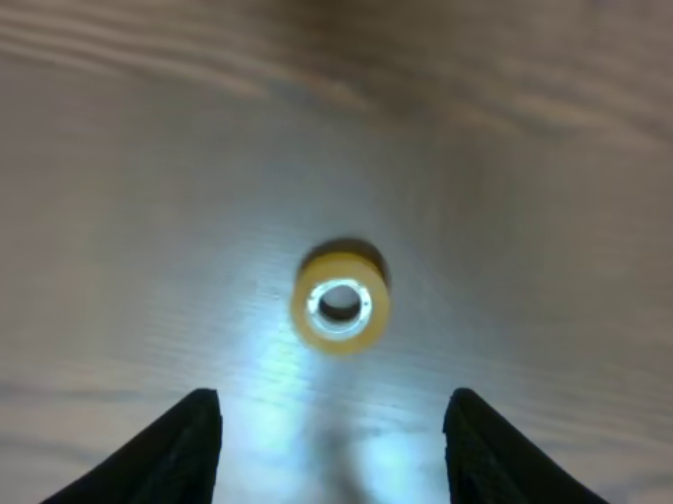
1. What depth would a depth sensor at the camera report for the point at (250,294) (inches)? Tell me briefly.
Looks like 10.4 inches.
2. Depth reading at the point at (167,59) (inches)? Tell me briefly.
The point at (167,59) sits about 9.3 inches away.
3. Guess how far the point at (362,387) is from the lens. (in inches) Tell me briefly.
That's 10.9 inches.
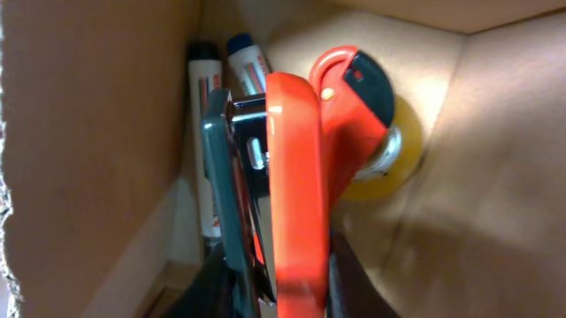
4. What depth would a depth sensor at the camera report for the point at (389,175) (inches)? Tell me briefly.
Looks like 6.1 inches.
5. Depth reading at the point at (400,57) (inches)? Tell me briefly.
The point at (400,57) sits about 5.5 inches away.
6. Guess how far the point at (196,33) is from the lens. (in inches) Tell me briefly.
That's 5.6 inches.
